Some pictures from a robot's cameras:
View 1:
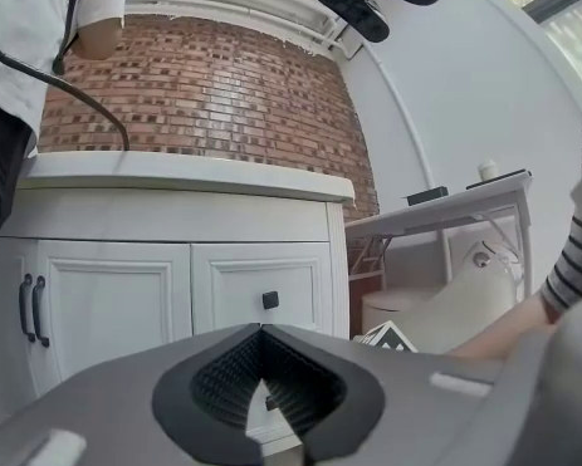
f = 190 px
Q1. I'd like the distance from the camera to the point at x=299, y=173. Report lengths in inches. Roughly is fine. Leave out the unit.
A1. 15

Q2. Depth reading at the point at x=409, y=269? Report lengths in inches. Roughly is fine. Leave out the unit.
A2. 43

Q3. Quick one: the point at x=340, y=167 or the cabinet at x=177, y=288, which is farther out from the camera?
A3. point at x=340, y=167

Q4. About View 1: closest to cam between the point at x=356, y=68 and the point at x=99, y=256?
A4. point at x=99, y=256

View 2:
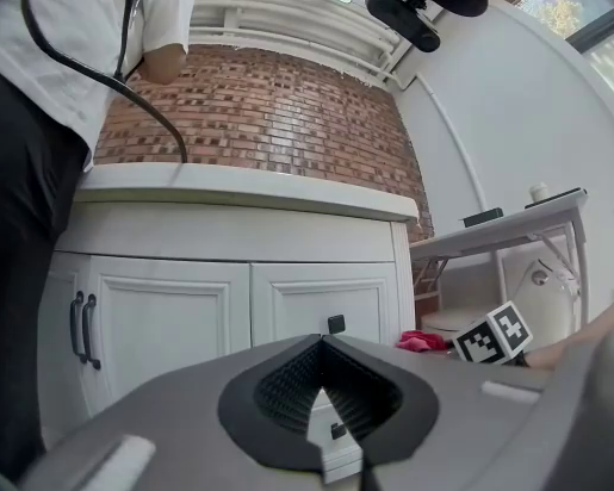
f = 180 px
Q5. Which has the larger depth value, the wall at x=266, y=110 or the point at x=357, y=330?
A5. wall at x=266, y=110

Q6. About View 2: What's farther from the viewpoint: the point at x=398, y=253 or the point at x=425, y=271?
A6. point at x=425, y=271

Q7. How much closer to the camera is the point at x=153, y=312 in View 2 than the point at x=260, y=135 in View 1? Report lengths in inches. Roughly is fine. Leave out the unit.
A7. 28

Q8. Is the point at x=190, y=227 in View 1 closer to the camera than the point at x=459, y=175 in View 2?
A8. Yes

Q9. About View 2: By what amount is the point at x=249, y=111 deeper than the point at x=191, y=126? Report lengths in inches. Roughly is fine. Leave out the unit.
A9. 5

